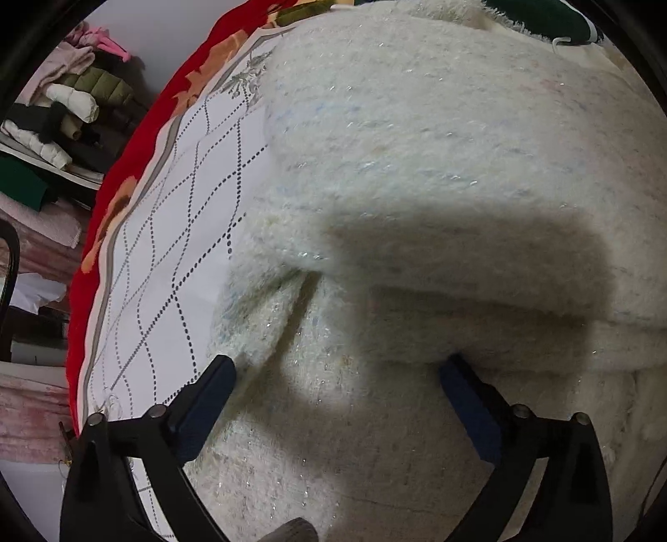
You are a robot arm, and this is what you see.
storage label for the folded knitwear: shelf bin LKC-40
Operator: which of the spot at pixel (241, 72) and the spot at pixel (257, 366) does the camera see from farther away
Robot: spot at pixel (241, 72)
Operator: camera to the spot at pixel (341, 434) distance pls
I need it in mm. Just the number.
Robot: 103
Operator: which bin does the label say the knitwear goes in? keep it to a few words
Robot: shelf bin LKC-40
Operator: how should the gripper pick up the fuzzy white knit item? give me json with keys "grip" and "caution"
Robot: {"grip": "pinch a thick fold of the fabric between both fingers and lift slowly", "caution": "don't drag or twist it, since the knit could snag or stretch"}
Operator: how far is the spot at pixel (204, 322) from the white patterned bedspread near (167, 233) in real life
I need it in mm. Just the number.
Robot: 107
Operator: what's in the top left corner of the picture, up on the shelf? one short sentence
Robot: it's a pile of folded and rolled clothes or fabric in different colours.
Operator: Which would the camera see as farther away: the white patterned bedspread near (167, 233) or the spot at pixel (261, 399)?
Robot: white patterned bedspread near (167, 233)
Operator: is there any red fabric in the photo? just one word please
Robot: yes
